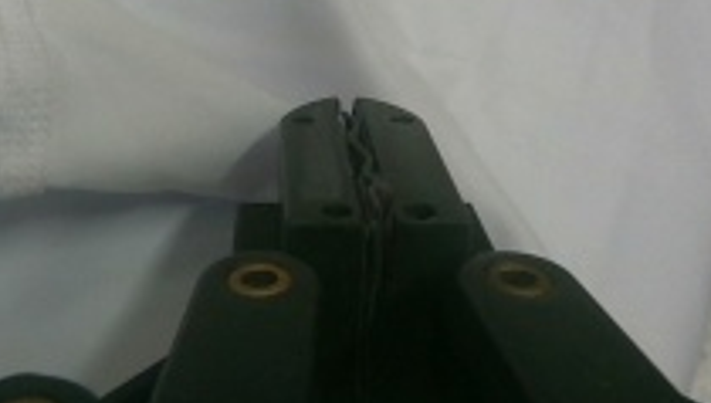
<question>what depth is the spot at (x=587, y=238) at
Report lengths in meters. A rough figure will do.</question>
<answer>about 0.15 m</answer>
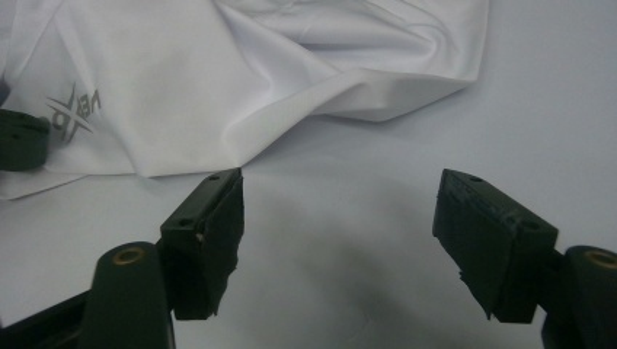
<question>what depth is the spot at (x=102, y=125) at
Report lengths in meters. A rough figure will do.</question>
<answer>about 0.17 m</answer>
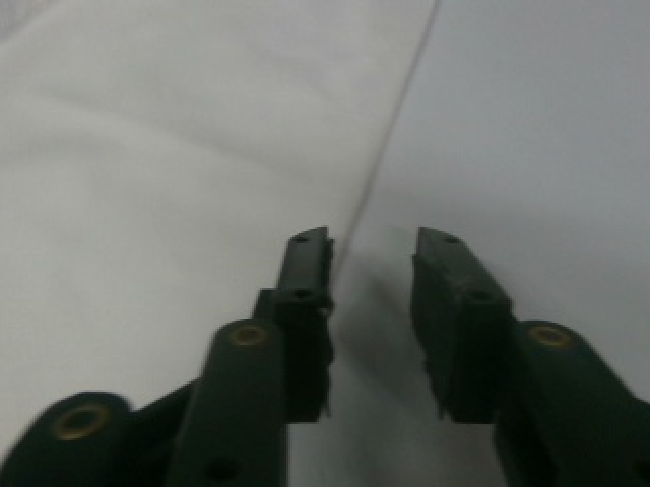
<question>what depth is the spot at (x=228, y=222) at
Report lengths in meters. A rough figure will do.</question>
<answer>about 0.14 m</answer>
